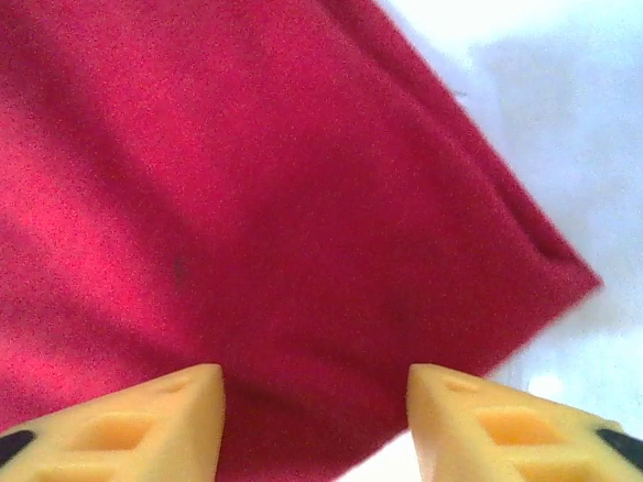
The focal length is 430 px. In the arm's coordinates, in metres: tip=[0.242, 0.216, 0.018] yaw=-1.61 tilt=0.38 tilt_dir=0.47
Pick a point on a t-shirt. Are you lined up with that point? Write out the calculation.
T-shirt: pixel (248, 196)
Going straight down, the gripper lands at: (325, 362)
Gap right in the picture ≈ -0.019 m
Gap up in the picture ≈ 0.040 m
Picture right, in the arm's axes = (cos(yaw), sin(yaw)) = (cos(-1.61), sin(-1.61)) = (-0.039, -0.999)
Picture up, in the arm's axes = (-sin(yaw), cos(yaw)) = (0.999, -0.039)
Move = gap right × picture right + gap up × picture up = -0.019 × (-0.039, -0.999) + 0.040 × (0.999, -0.039) = (0.041, 0.017) m
Goal = tip + move = (0.242, 0.216) + (0.041, 0.017) = (0.283, 0.233) m
Distance to move = √(0.041² + 0.017²) = 0.044 m
Lined up (within 0.02 m)? 0.044 ≥ 0.02, so no
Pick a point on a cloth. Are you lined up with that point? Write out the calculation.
Cloth: pixel (578, 278)
Going straight down, the gripper lands at: (325, 362)
Gap right in the picture ≈ 0.056 m
Gap up in the picture ≈ 0.022 m
Picture right, in the arm's axes = (cos(yaw), sin(yaw)) = (cos(-1.61), sin(-1.61)) = (-0.039, -0.999)
Picture up, in the arm's axes = (-sin(yaw), cos(yaw)) = (0.999, -0.039)
Move = gap right × picture right + gap up × picture up = 0.056 × (-0.039, -0.999) + 0.022 × (0.999, -0.039) = (0.020, -0.057) m
Goal = tip + move = (0.242, 0.216) + (0.020, -0.057) = (0.262, 0.159) m
Distance to move = √(0.020² + (-0.057)²) = 0.060 m
Lined up (within 0.02 m)? 0.060 ≥ 0.02, so no
